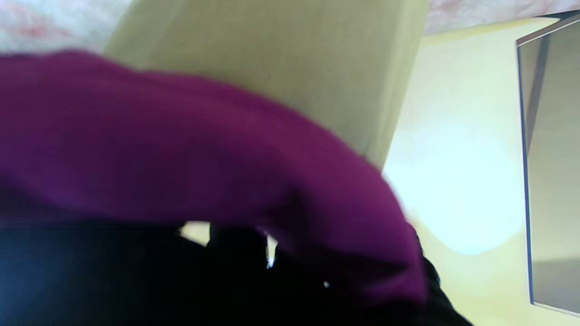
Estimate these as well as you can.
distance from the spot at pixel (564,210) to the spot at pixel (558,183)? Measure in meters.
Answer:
0.039 m
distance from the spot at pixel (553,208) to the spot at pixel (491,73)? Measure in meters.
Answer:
0.232 m
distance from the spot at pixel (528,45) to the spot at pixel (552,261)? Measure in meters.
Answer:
0.334 m
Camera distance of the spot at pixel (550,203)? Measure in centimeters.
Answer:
36.1 cm
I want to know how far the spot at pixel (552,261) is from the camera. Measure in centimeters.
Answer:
34.8 cm
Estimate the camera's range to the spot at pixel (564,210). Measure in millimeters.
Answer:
349 mm
